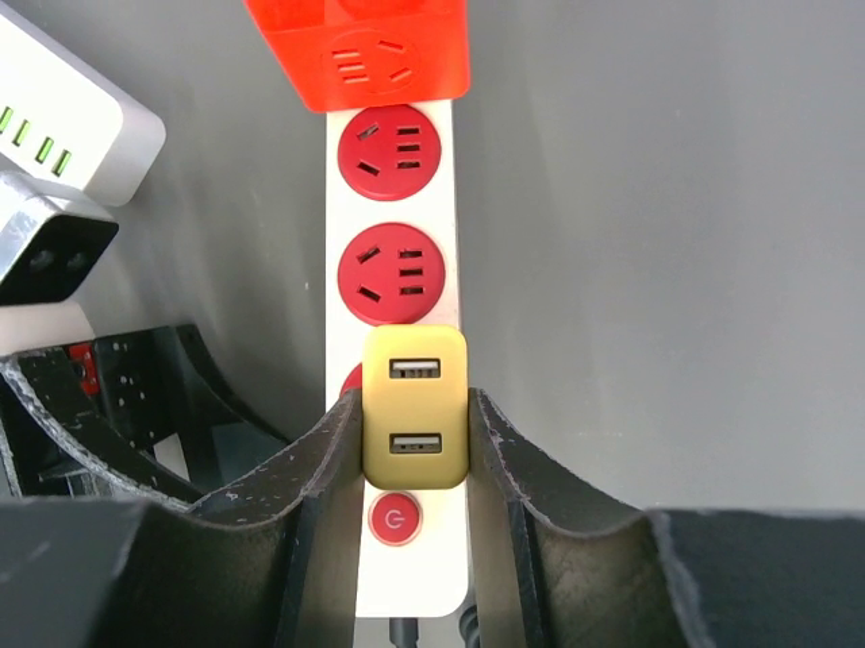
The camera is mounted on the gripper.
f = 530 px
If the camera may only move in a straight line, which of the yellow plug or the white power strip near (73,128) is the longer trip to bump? The white power strip
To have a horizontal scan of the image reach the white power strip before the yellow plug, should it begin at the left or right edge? Left
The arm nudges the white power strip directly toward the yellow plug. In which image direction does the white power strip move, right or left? Right
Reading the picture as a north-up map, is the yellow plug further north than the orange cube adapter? No
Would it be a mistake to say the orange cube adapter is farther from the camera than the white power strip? Yes
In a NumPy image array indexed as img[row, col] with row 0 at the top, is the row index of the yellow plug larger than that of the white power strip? Yes
